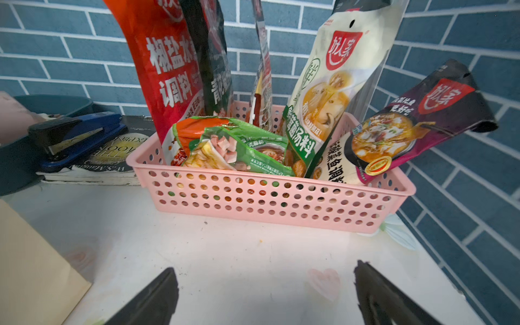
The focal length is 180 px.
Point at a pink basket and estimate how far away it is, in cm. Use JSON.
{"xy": [242, 195], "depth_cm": 23.2}
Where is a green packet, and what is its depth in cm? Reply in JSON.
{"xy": [221, 151], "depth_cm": 19.3}
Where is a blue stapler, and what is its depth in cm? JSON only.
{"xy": [67, 137], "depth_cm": 29.3}
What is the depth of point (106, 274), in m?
0.193
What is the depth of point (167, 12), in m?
0.205
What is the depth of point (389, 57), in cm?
39.2
